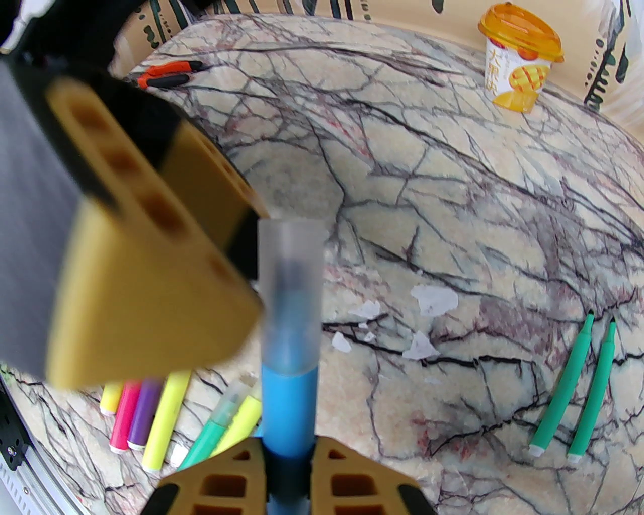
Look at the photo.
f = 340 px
Of the two, pixel [310, 161] and the pen at [288, 402], the one nearest the camera is the pen at [288, 402].
Of the two, pixel [182, 38] and pixel [167, 323], the one nearest the camera is pixel [167, 323].
Of the two, pixel [527, 492] and pixel [215, 225], the one nearest the camera is pixel [215, 225].
Of the two, pixel [191, 222] and pixel [224, 65], the one nearest the camera is pixel [191, 222].
